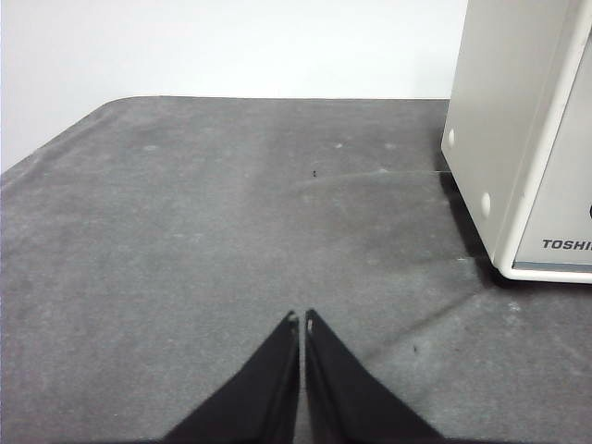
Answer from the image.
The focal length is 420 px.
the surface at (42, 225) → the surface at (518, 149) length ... 0.38 m
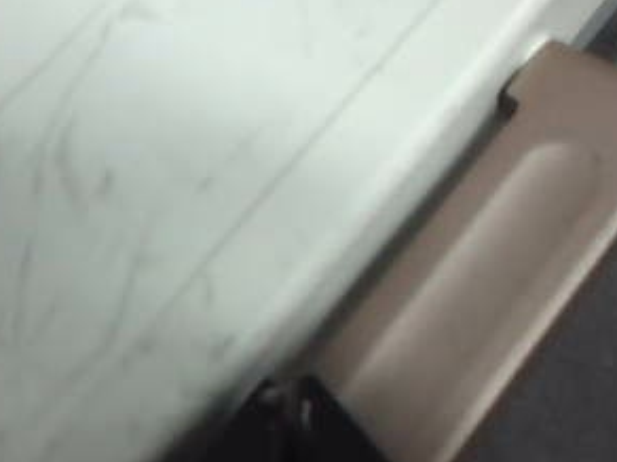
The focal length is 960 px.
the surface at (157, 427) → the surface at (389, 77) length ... 0.06 m
